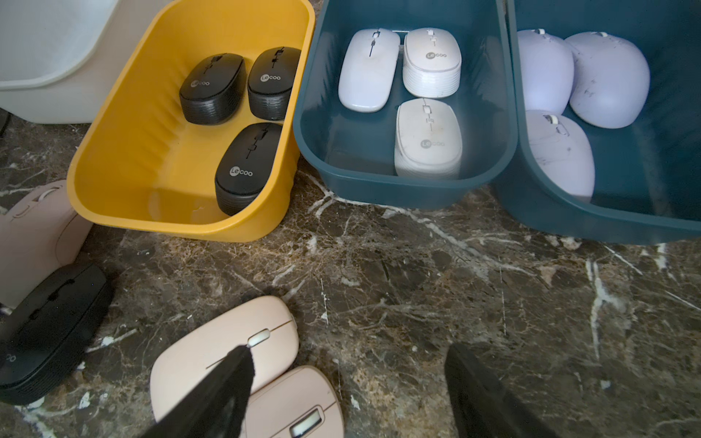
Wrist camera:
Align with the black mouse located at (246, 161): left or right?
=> left
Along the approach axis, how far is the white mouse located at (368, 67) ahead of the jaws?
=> about 23.2 cm
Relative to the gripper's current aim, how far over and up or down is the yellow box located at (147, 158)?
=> 20.0 cm left, then 2.8 cm up
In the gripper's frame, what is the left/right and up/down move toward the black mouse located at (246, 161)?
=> 9.2 cm left, then 3.2 cm up
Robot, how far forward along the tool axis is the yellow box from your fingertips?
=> about 17.5 cm
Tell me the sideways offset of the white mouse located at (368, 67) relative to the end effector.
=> 1.8 cm right
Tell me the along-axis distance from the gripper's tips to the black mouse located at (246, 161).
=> about 15.1 cm
